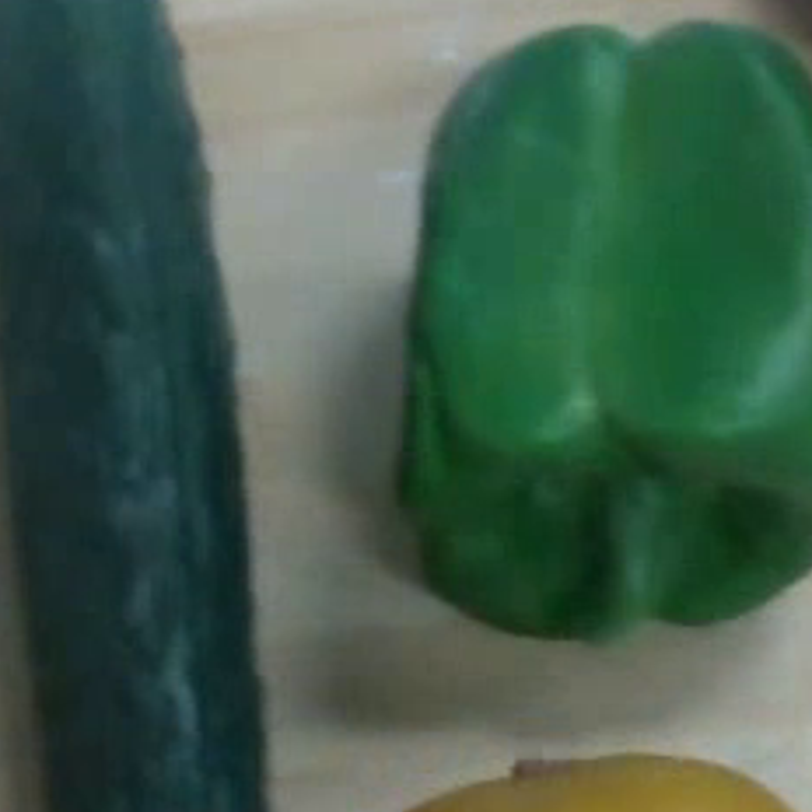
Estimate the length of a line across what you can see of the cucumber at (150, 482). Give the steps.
Physical size ≈ 3.5 cm
Opposite edges: (11, 497), (238, 474)
Size in the image = √((238 − 11)² + (497 − 474)²) = 228 px
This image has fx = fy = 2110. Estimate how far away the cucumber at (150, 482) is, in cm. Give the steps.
Depth = focal length × physical size ÷ size in the image = 2110 × 3.5 ÷ 228 = 32.4 cm
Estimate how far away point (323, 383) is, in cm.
35.5
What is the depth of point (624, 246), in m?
0.29
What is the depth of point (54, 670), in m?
0.31
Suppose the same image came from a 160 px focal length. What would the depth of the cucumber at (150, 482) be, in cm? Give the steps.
Depth = focal length × physical size ÷ size in the image = 160 × 3.5 ÷ 228 = 2.5 cm
